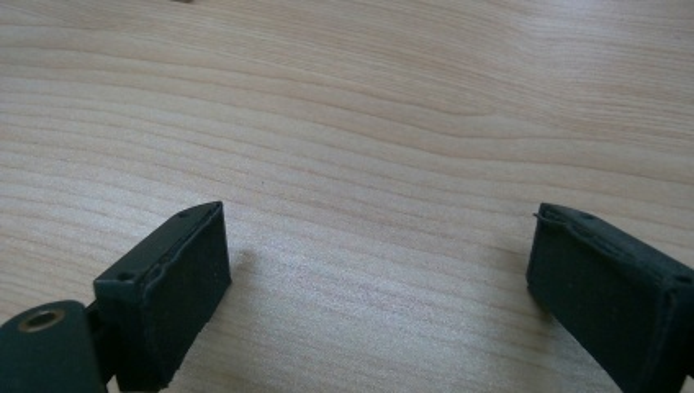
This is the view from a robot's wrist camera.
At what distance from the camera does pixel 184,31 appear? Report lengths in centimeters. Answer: Roughly 14.8 cm from the viewpoint.
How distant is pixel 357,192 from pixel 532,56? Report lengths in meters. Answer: Around 0.093 m.
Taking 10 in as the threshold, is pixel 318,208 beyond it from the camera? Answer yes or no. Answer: No.
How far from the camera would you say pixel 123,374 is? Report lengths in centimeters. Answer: Roughly 5.9 cm from the viewpoint.
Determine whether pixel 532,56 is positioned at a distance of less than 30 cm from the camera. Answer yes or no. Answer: Yes.
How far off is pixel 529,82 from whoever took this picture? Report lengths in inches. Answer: About 5.3 in.
